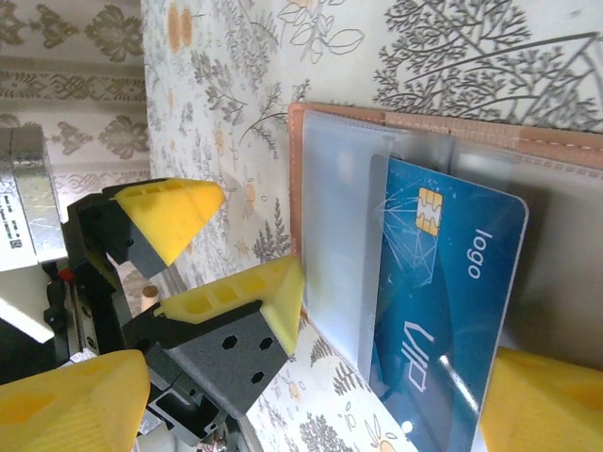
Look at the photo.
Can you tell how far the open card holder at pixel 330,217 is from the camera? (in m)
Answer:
0.139 m
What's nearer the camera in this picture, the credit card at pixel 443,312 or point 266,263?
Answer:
the credit card at pixel 443,312
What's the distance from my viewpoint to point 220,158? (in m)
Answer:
0.266 m
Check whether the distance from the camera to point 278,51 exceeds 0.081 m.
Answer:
yes
